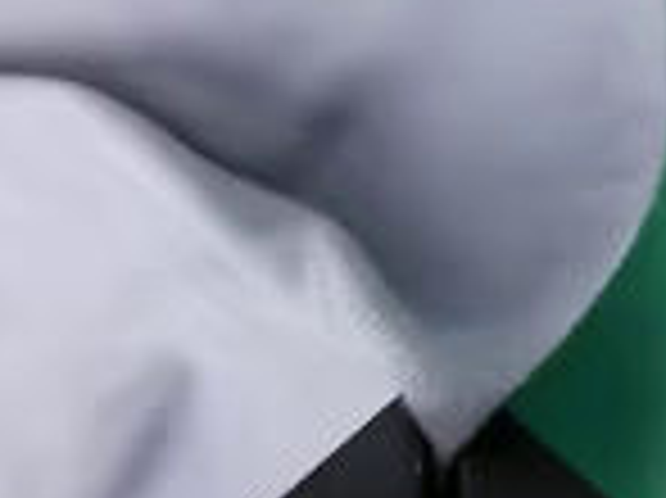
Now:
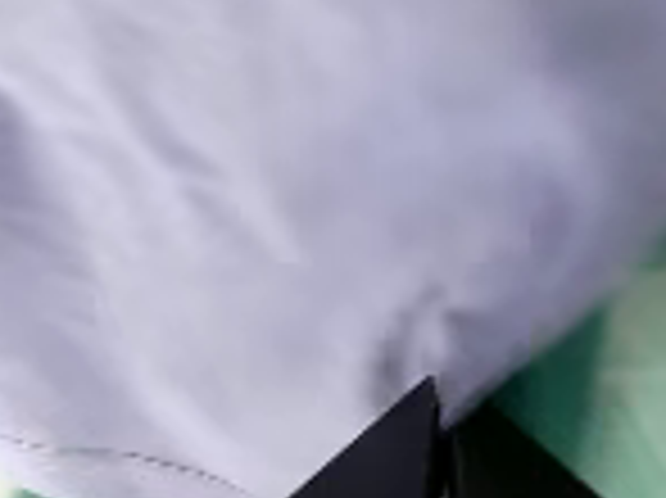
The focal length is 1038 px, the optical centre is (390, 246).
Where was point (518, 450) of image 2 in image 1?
on the gripper
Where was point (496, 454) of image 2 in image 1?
on the gripper
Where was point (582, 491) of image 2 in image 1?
on the gripper
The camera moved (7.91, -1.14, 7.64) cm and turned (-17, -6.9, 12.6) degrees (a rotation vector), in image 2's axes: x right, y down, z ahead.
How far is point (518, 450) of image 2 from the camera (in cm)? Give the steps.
Same point in image 1: it moves with the camera, so can't triangulate
Depth ~ 13.3 cm
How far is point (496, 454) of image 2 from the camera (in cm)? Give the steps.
Same point in image 1: it moves with the camera, so can't triangulate
Depth ~ 13.2 cm
